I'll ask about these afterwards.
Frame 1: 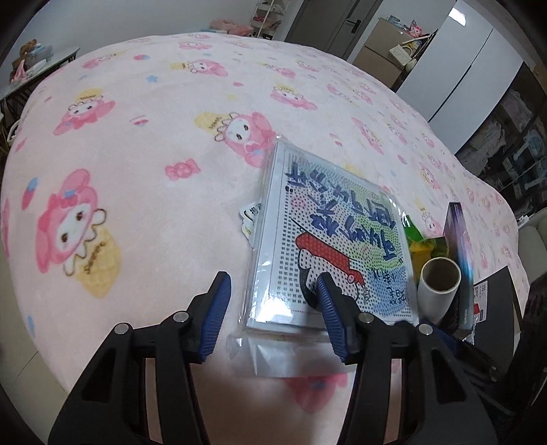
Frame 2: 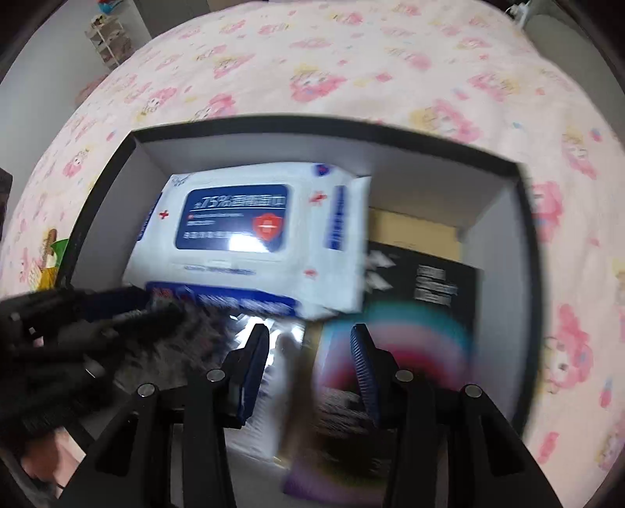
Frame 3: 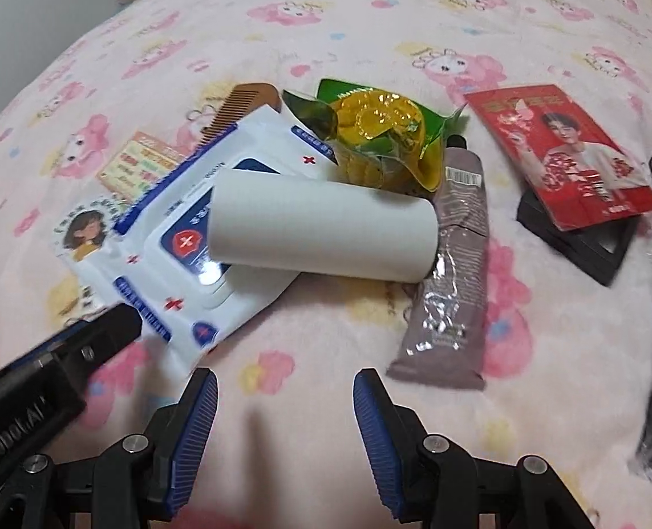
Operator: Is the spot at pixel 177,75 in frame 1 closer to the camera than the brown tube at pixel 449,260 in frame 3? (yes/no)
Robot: No.
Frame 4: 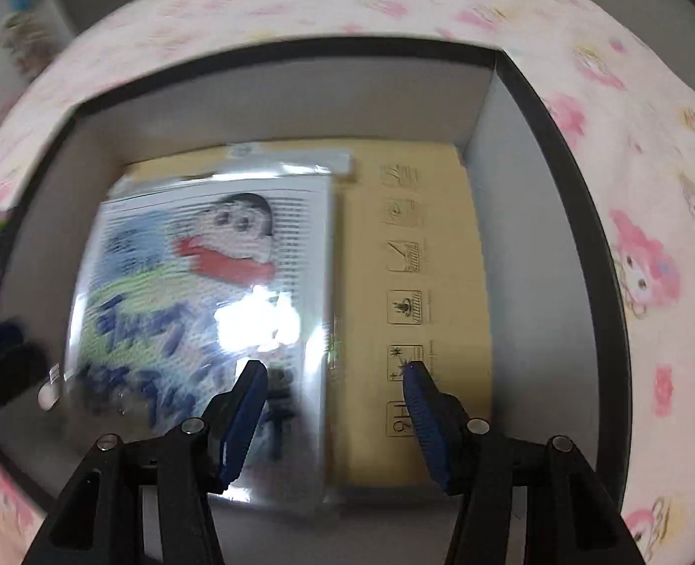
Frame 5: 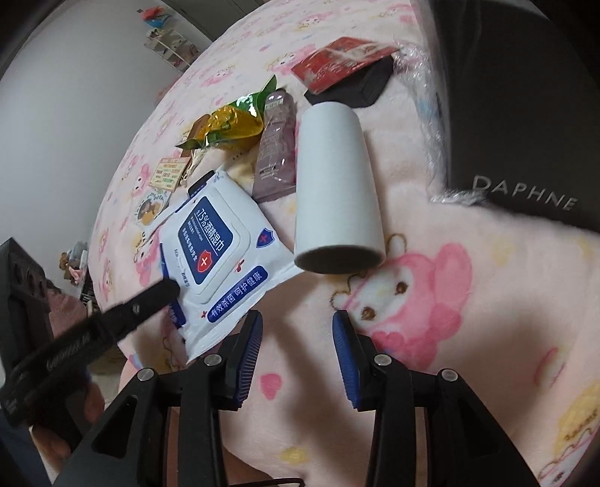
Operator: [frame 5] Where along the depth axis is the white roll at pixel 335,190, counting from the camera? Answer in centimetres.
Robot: 10.0
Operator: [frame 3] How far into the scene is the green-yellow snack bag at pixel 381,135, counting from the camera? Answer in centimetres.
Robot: 14.1
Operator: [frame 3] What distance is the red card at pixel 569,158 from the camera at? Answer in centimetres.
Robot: 17.0
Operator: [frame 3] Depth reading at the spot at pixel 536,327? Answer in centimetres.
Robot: 14.8
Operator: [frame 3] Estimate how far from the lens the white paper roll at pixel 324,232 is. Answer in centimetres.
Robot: 14.5
